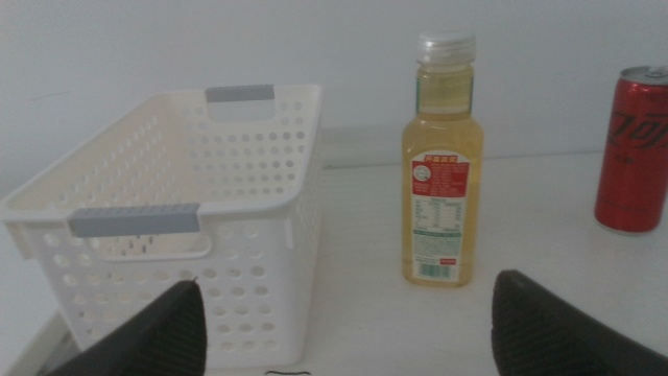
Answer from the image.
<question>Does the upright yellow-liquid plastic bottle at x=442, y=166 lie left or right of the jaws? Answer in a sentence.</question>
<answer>Relative to the gripper, the upright yellow-liquid plastic bottle at x=442, y=166 is on the right.</answer>
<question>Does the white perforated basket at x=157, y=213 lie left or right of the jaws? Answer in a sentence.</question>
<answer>Relative to the gripper, the white perforated basket at x=157, y=213 is on the left.</answer>
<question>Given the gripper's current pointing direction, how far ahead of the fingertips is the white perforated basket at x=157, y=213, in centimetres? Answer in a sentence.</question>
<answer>Only counting the approach direction, the white perforated basket at x=157, y=213 is forward of the fingertip plane by 13.4 centimetres.</answer>
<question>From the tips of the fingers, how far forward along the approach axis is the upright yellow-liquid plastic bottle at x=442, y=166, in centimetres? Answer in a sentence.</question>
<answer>Along the tool axis, the upright yellow-liquid plastic bottle at x=442, y=166 sits beyond the tool tip by 22.4 centimetres.</answer>
